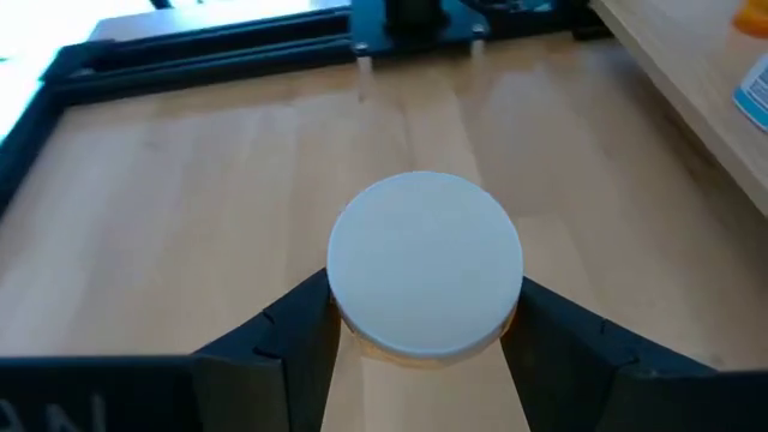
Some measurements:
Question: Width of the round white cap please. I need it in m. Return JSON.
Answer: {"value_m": 0.044}

